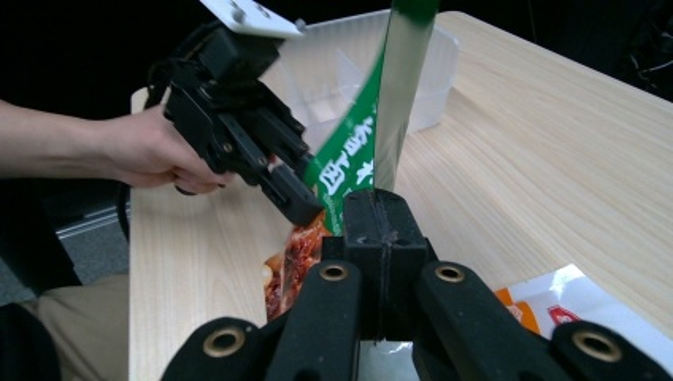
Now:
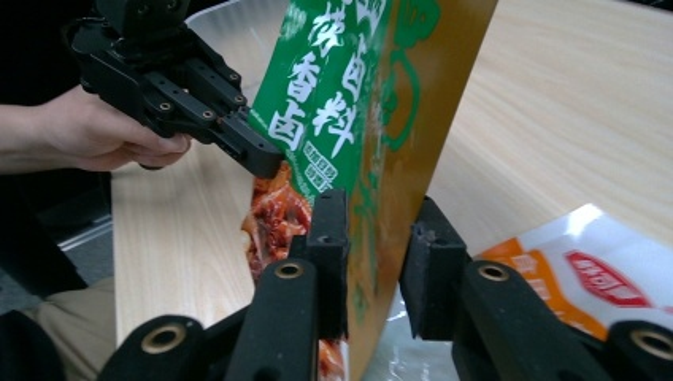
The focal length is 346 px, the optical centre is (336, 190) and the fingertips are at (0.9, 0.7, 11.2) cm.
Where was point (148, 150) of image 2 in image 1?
[195, 177]
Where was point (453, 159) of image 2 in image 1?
[453, 206]
